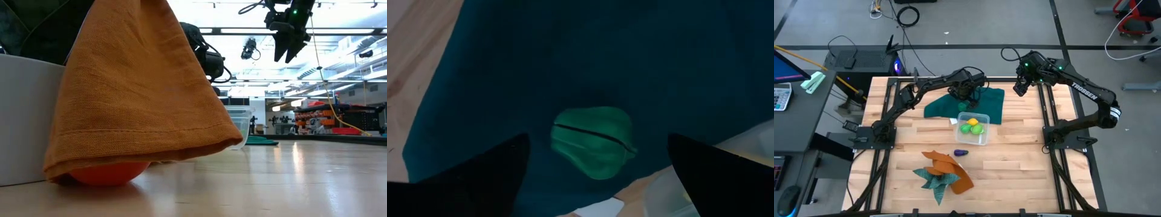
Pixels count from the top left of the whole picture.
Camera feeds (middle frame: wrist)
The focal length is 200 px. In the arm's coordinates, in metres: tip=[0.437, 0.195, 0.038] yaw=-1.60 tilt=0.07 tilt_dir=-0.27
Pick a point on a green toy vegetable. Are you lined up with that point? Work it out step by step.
Green toy vegetable: at (592, 143)
Spot straight below the gripper: (598, 139)
Gap right in the picture ≈ -0.003 m
Gap up in the picture ≈ -0.003 m
Picture right, in the arm's axes = (cos(yaw), sin(yaw)) = (cos(-1.60), sin(-1.60)) = (-0.029, -1.000)
Picture up, in the arm's axes = (-sin(yaw), cos(yaw)) = (1.000, -0.029)
Move = gap right · picture right + gap up · picture up = -0.003 · (-0.029, -1.000) + (-0.003) · (1.000, -0.029) = (-0.003, 0.003) m
New position = tip + move = (0.437, 0.195) + (-0.003, 0.003) = (0.434, 0.198) m
Distance to move = √((-0.003)² + 0.003²) = 0.004 m
Lined up (within 0.02 m)? 0.004 < 0.02, so yes
